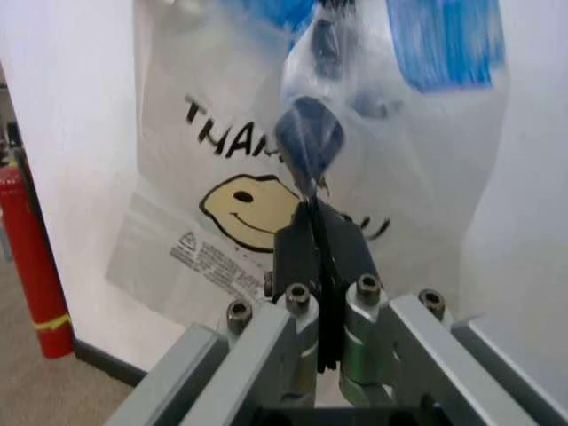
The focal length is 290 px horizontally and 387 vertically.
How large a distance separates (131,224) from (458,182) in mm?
578

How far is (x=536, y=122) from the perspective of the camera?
27.8 centimetres

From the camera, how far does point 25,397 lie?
752 millimetres

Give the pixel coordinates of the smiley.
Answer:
(244, 209)

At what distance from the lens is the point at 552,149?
27.8cm

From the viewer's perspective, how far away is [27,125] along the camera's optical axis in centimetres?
70.9

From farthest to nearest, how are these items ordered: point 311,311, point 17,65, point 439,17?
point 17,65, point 439,17, point 311,311

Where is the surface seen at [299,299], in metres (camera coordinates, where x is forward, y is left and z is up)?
(0.086, -0.006, -0.019)

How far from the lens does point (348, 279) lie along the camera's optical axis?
0.095 m

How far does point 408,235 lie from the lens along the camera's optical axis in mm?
343

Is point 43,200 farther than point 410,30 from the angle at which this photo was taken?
Yes

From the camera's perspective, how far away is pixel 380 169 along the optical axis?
0.329 metres

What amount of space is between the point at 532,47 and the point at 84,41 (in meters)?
0.684

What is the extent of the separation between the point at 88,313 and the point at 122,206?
0.332m

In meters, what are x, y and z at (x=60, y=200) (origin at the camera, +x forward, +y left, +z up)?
(0.705, 0.546, 0.029)

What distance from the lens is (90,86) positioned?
1.847 ft

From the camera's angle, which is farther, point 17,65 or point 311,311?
point 17,65

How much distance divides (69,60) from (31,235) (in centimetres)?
43.2
